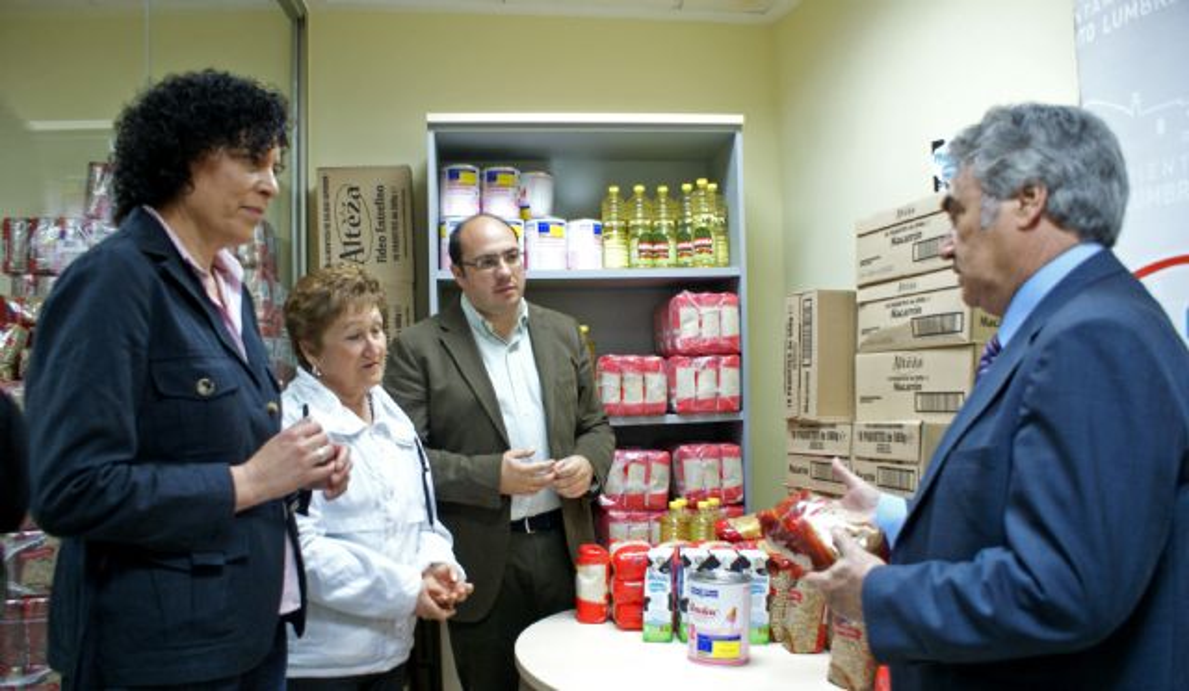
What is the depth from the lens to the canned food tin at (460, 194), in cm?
302.1
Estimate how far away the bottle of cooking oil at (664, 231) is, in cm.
315.8
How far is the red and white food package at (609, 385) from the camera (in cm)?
304.7
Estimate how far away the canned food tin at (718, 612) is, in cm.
177.1
